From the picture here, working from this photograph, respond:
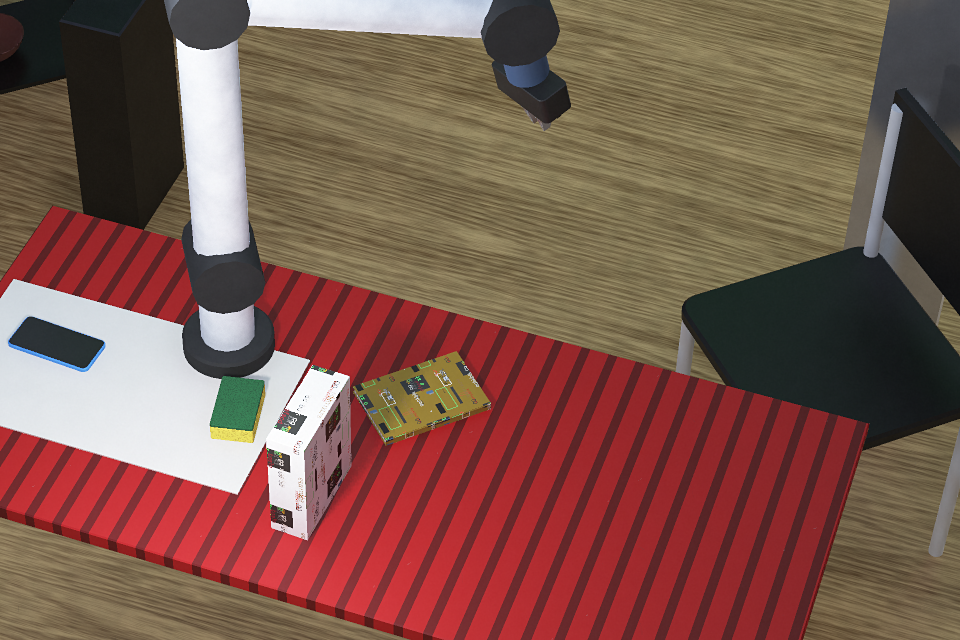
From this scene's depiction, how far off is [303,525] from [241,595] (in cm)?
105.7

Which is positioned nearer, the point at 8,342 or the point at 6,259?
the point at 8,342

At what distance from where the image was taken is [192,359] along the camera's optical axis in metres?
3.726

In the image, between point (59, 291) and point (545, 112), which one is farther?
point (59, 291)

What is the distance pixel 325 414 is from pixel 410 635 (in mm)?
337

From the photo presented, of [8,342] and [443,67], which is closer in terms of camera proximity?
[8,342]

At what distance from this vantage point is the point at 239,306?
3.634m

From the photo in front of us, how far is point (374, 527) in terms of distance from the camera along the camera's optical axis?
353.7 cm

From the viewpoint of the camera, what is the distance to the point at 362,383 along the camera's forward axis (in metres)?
3.719

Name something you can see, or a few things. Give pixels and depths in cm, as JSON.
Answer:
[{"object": "sponge", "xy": [237, 409], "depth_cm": 364.3}, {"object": "phone", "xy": [56, 344], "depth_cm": 376.2}]

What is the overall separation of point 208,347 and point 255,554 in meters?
0.390

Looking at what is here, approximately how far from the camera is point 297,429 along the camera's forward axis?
340.0 cm

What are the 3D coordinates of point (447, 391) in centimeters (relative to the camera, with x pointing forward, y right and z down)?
(371.2, -5.0, 11.0)

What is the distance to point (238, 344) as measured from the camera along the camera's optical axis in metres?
3.719

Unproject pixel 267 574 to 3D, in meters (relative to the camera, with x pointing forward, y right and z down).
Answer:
(3.472, -0.307, 0.368)

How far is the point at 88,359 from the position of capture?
147.30 inches

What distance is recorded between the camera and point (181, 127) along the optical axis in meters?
5.421

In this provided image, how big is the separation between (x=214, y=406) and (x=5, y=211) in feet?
5.677
